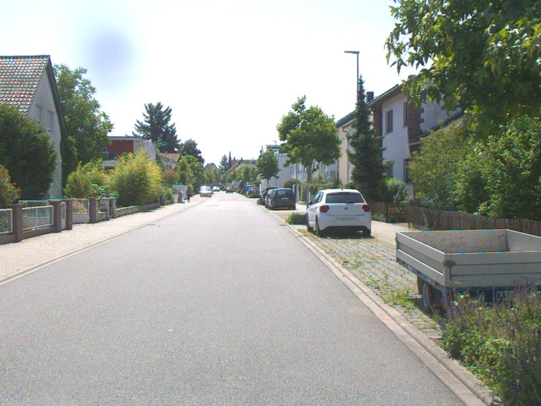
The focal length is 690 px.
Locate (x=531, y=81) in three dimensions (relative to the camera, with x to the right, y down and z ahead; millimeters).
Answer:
(2132, -945, 5742)

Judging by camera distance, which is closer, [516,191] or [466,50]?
[466,50]

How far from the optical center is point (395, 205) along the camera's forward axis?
29864 millimetres

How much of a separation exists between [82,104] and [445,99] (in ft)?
142

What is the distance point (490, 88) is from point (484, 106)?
159 millimetres

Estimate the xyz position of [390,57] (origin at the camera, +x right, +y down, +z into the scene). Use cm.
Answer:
(112, -129, 649)

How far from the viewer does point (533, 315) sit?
21.6ft

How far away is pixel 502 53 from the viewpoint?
5305 mm

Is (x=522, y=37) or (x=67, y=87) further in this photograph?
(x=67, y=87)

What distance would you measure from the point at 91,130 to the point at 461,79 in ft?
158

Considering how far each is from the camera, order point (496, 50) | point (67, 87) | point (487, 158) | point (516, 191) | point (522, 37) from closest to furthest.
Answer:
1. point (522, 37)
2. point (496, 50)
3. point (516, 191)
4. point (487, 158)
5. point (67, 87)

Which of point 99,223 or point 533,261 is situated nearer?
point 533,261

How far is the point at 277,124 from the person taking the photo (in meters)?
31.5

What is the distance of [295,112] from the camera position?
31387 millimetres

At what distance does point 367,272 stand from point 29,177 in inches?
835

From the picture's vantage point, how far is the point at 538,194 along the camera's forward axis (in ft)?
52.9

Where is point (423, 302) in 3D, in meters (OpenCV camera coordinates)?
(2.03, 1.26, 9.28)

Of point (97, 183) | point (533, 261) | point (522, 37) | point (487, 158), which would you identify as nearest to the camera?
point (522, 37)

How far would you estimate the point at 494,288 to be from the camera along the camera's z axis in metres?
7.73

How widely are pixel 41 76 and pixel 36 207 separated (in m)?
12.4

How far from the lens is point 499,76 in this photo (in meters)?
5.67

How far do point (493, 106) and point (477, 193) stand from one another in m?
15.0

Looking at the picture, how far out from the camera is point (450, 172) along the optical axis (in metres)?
22.3
